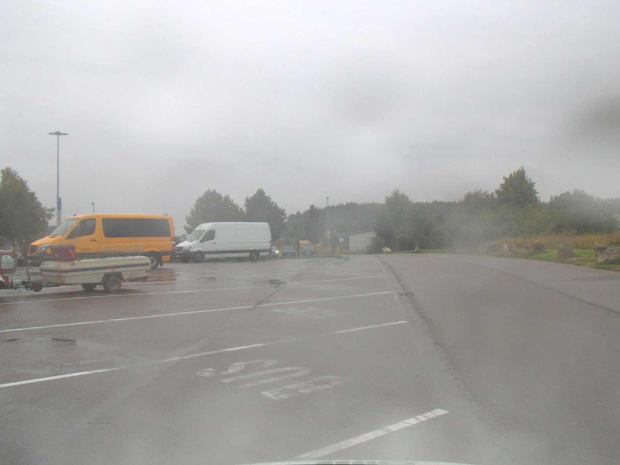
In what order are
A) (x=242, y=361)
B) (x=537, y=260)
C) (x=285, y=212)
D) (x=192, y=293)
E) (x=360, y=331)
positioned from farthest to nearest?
(x=285, y=212) → (x=537, y=260) → (x=192, y=293) → (x=360, y=331) → (x=242, y=361)

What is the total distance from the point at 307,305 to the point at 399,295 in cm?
265

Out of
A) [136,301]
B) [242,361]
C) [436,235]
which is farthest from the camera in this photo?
[436,235]

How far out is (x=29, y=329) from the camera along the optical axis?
972 centimetres

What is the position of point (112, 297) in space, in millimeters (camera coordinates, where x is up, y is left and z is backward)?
(-1360, 4330, -13920)

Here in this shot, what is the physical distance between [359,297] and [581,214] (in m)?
58.0

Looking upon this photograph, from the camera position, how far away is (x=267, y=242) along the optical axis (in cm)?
4422

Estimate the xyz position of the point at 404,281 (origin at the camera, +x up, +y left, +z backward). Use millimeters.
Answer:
(-1318, -2699, -17711)

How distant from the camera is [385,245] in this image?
7829cm

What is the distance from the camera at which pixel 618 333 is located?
8431mm

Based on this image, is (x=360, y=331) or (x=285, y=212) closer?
(x=360, y=331)

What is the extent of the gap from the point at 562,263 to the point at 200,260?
2470 centimetres

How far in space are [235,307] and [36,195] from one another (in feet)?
123

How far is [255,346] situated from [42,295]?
8.30m

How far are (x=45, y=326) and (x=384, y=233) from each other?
67.9m

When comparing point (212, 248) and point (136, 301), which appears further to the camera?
point (212, 248)

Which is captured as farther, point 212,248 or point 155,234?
point 212,248

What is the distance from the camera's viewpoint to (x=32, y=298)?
14.3 m

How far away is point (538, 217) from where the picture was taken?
214 ft

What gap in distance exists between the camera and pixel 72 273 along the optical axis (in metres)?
14.4

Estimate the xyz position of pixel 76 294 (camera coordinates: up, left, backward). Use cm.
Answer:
(-137, 538, -1463)

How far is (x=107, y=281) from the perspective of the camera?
1493 centimetres

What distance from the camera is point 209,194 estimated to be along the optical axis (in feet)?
156
